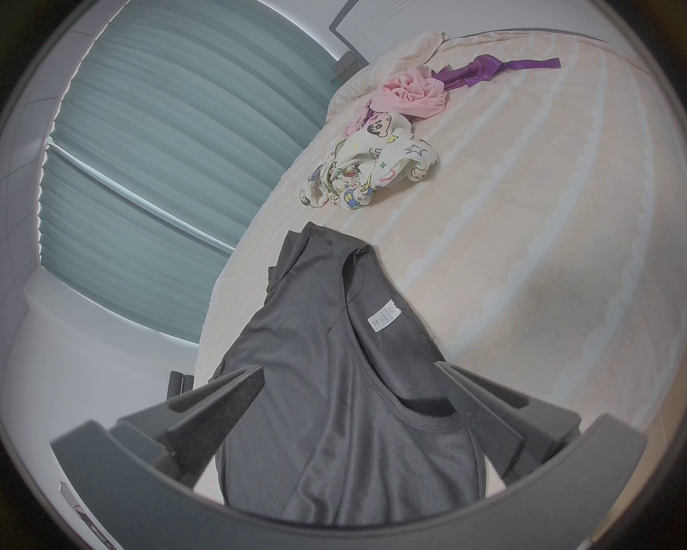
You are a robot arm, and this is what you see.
which nearer the surface at (337, 403) vs the surface at (464, 123): surface at (337, 403)
3D distance between the surface at (464, 123) and the surface at (268, 186) (millimetres): 1489
farther item, the surface at (211, 210) vs the surface at (455, 124): surface at (211, 210)
the surface at (306, 339) observed depth (millimetres): 243
direct distance the surface at (455, 124)–the surface at (306, 339) (millimetres): 397
